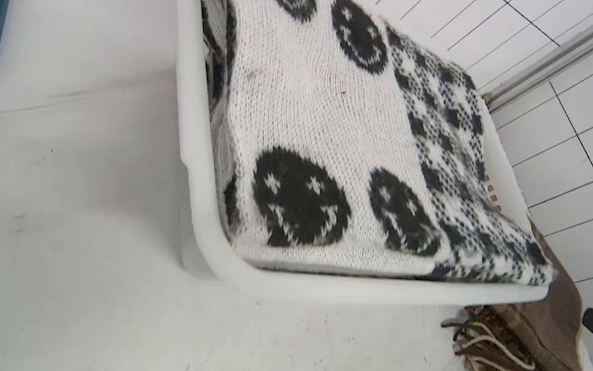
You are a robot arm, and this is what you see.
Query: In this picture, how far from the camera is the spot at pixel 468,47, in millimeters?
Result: I'd say 754 millimeters.
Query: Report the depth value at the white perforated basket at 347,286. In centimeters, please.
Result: 23.7 centimeters.
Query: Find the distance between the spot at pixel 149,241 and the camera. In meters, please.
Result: It's roughly 0.275 meters from the lens.
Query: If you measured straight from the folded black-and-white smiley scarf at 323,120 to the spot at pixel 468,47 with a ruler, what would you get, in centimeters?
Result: They're about 59.6 centimeters apart.
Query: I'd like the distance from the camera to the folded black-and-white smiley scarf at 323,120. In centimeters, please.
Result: I'd estimate 26.5 centimeters.
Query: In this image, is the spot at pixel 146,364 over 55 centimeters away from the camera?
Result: no
